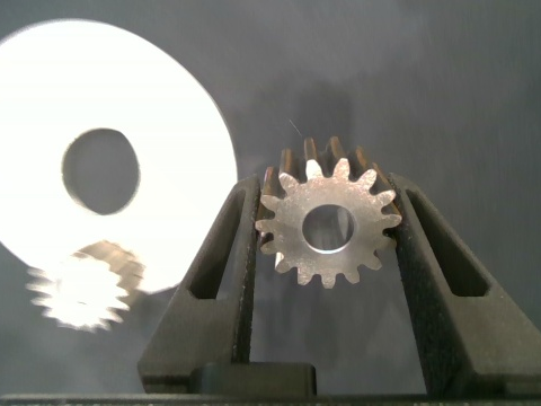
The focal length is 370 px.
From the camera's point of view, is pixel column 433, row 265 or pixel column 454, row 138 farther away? pixel column 454, row 138
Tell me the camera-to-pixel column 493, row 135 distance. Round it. 17 cm
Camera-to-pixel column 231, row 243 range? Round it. 10 cm
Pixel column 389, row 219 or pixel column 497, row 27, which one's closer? pixel column 389, row 219
